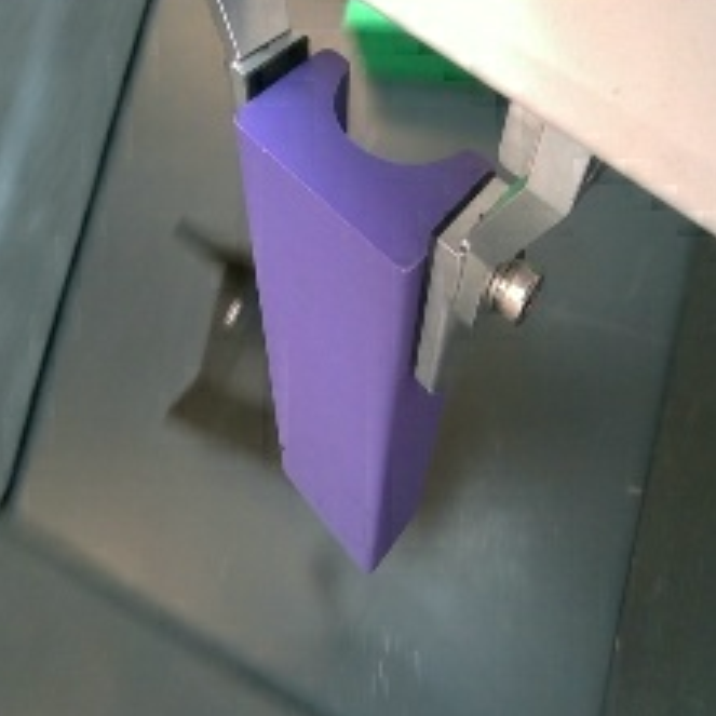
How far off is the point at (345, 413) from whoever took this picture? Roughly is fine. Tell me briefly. The point at (345, 413) has a depth from the camera of 17 centimetres.
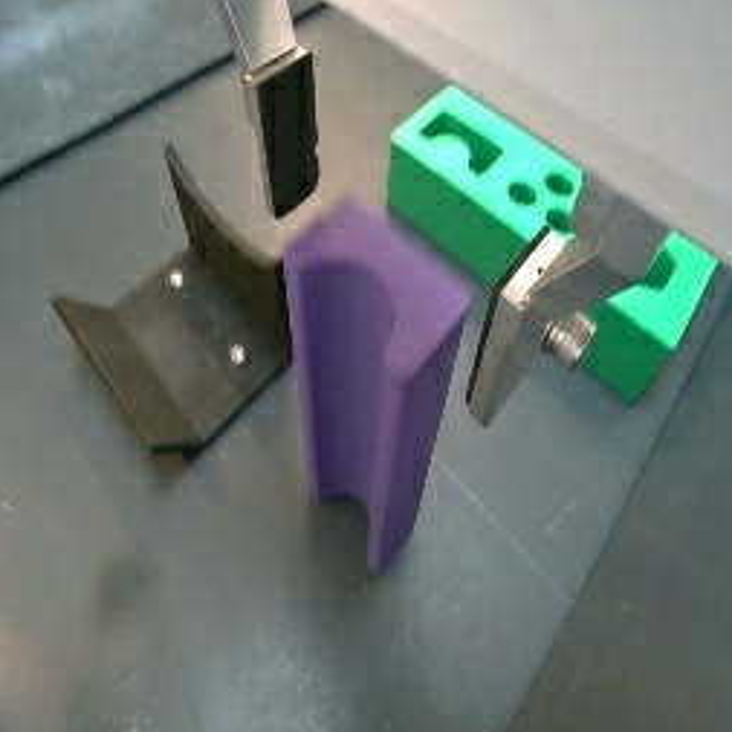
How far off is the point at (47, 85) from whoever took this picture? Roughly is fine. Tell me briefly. The point at (47, 85) has a depth from the camera of 40 centimetres.
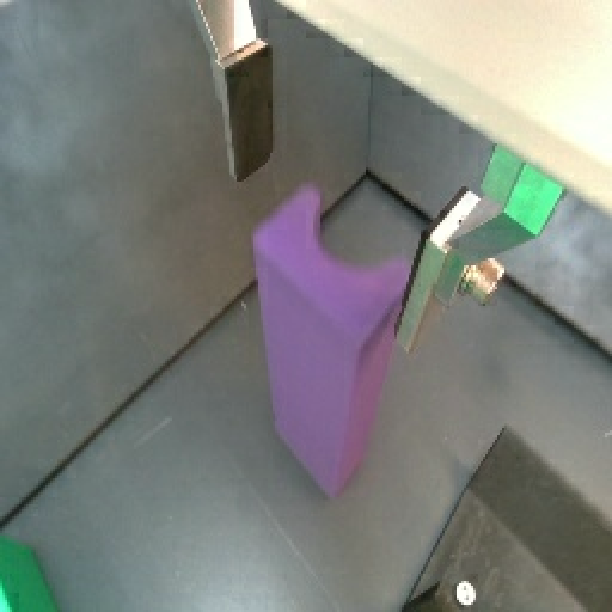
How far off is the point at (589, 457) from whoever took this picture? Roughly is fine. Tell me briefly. The point at (589, 457) has a depth from the camera of 27 centimetres.
